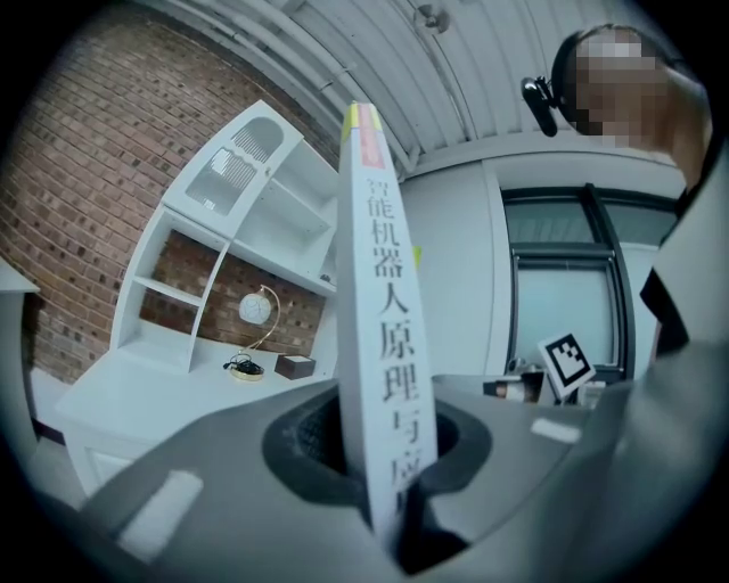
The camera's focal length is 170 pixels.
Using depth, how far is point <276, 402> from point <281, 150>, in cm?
94.3 cm
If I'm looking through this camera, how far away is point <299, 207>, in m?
0.783 m
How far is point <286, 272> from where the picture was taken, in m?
0.789 m
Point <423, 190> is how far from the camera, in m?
1.465 m
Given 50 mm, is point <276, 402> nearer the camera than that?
no
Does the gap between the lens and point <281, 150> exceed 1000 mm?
no
